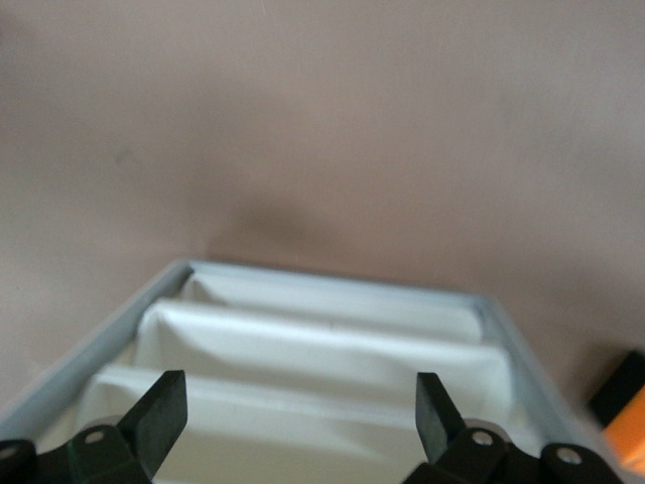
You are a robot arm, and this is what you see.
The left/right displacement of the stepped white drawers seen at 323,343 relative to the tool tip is 0.8 cm right.
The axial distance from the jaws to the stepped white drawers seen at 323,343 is 11.0 cm.
